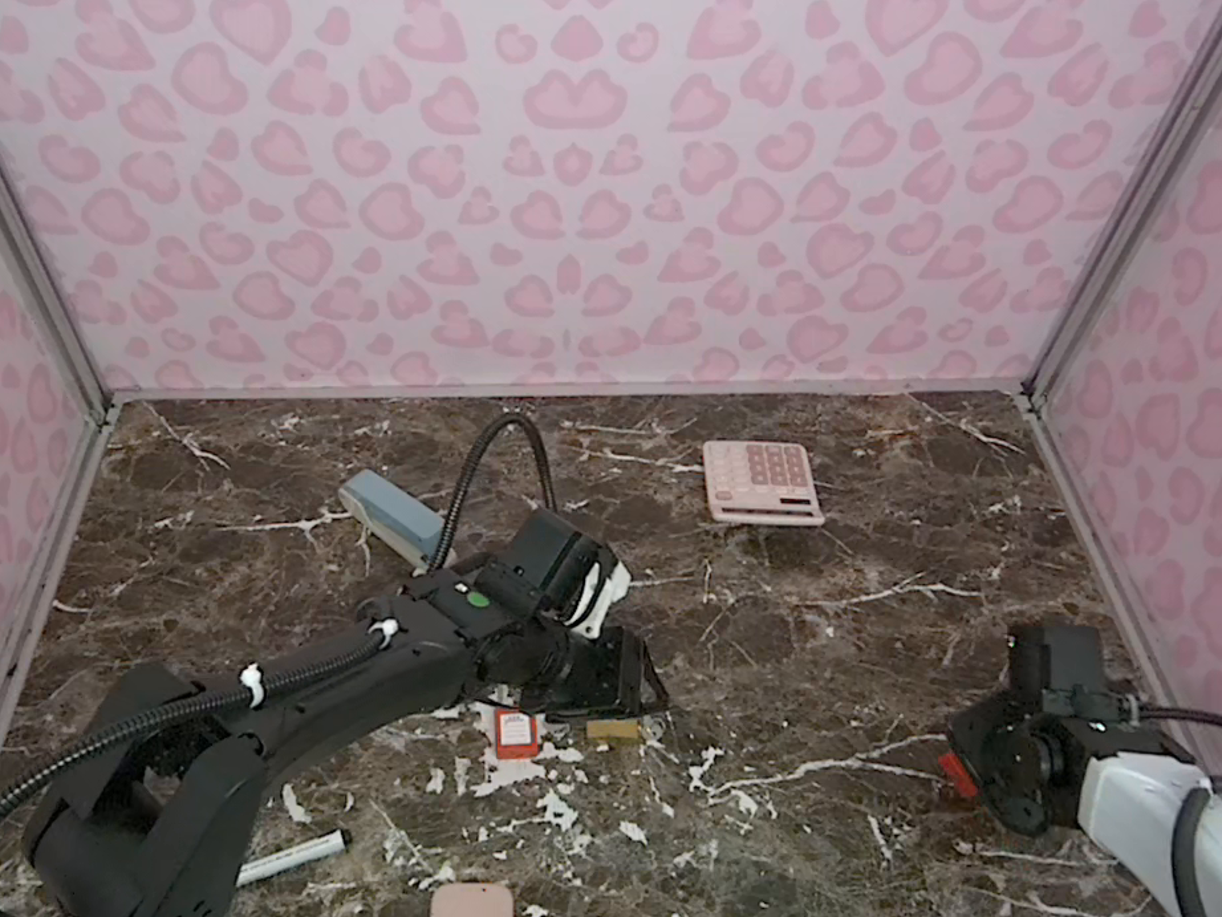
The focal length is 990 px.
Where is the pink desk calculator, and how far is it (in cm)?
(748, 482), 111.4 cm
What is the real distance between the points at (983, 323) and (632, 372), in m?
0.424
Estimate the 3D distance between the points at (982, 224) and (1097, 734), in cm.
65.4
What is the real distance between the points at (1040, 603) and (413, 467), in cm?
69.3
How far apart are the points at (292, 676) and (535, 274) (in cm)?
70.7
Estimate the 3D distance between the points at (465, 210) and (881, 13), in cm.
44.8
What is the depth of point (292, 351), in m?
1.224
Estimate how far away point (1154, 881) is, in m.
0.552
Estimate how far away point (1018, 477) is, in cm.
114.5
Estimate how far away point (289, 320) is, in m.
1.184
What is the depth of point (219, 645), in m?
1.008
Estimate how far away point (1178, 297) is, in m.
1.031
